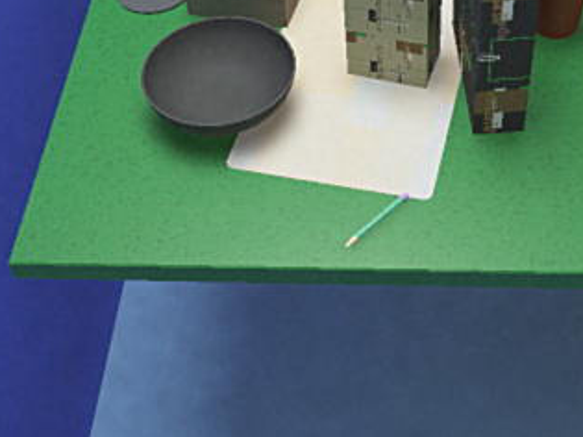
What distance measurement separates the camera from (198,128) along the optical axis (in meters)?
1.122

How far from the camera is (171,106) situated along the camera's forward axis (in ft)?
3.921

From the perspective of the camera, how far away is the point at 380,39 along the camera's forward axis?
3.810 feet

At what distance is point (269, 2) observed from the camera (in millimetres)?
1256

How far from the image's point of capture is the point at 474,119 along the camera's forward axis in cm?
112.8

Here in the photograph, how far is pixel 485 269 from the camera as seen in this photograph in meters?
1.040

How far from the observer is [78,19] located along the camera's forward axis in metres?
1.728

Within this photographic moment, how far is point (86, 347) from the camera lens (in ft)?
5.966

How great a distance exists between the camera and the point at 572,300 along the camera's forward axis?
1.941 metres
